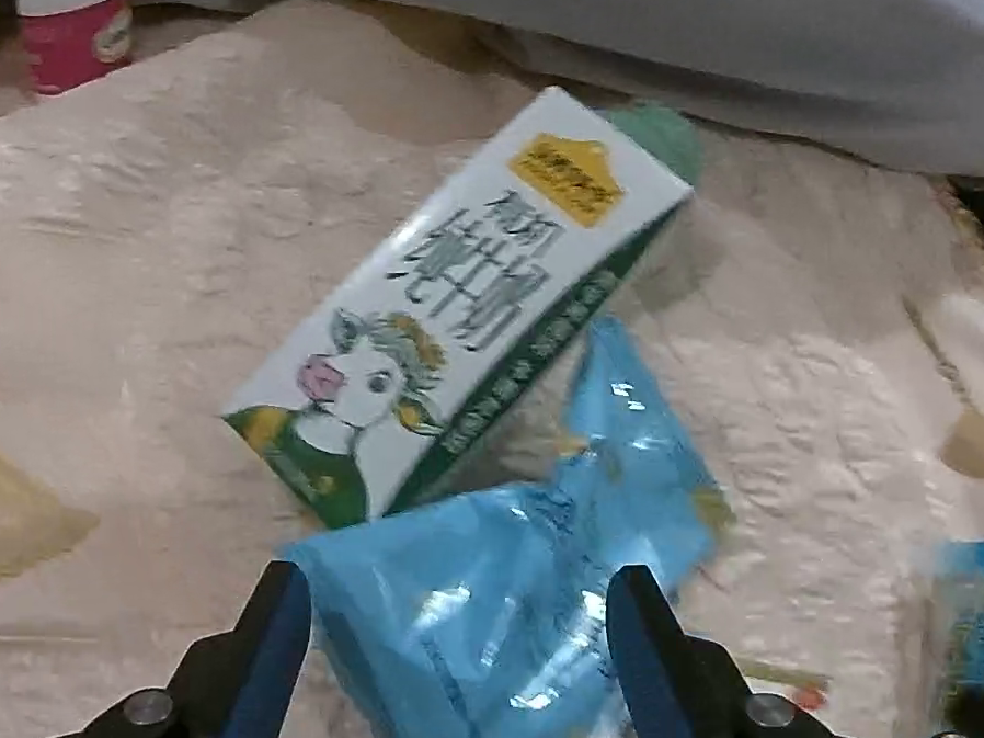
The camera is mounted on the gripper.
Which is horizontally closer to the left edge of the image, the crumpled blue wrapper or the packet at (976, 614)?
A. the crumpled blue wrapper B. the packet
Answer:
A
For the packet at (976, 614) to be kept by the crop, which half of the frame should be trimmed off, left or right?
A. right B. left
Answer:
B
